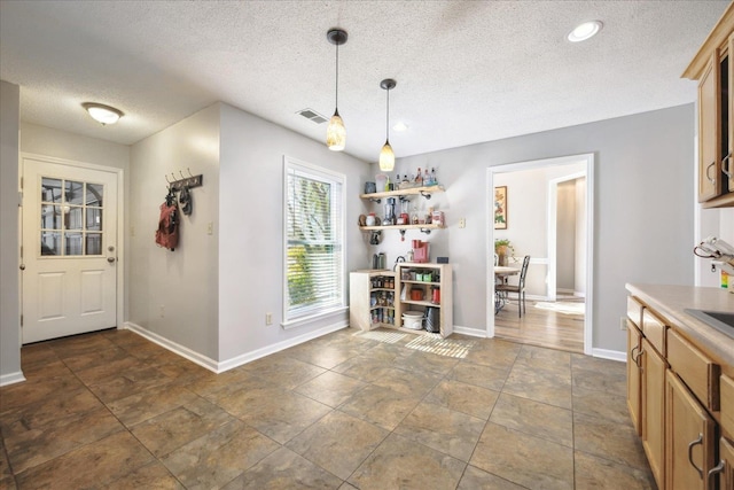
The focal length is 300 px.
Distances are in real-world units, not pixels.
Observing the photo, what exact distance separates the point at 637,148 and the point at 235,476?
427 centimetres

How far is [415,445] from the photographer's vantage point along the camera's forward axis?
1.73m

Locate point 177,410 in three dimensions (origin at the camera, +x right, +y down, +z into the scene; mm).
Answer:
(-1348, 1173, 2100)

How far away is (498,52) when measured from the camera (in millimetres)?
2031

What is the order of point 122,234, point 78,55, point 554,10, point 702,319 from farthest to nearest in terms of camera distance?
point 122,234 > point 78,55 > point 554,10 > point 702,319

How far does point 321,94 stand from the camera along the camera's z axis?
262cm

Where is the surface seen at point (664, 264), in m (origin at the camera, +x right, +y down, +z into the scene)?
(2.88, 0.19, 2.86)

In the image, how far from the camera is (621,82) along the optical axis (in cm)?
240

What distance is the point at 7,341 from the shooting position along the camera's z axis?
8.06ft

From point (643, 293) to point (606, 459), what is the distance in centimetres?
93

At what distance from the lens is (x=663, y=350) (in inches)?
51.3

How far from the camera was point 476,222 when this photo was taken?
382 centimetres

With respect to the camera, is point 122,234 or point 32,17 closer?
point 32,17

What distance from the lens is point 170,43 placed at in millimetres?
1953

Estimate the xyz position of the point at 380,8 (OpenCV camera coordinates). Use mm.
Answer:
(74, -1323, 1655)

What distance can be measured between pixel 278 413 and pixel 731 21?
3189mm

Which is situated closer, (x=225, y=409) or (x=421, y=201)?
(x=225, y=409)

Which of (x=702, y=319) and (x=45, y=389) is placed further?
(x=45, y=389)

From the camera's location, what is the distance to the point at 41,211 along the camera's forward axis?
3.47 m

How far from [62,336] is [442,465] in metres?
4.60

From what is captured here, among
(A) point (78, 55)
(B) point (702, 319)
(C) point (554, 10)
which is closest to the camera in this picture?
(B) point (702, 319)

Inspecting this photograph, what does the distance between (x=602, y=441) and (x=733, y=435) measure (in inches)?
49.5

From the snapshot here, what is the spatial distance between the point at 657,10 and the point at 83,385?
4.78m
